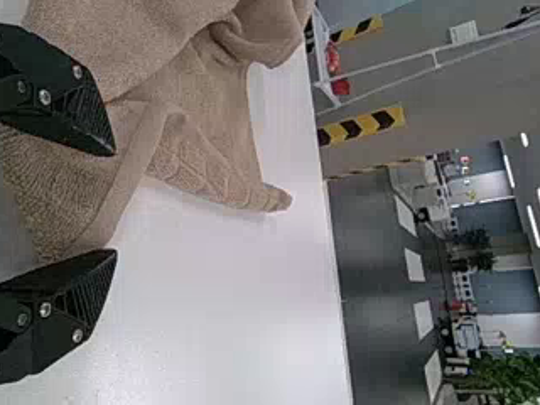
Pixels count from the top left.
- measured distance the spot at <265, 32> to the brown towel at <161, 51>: 0.13 m
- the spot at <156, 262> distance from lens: 0.24 m
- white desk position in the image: <218, 313>
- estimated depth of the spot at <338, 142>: 2.36 m
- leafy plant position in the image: <510, 380>
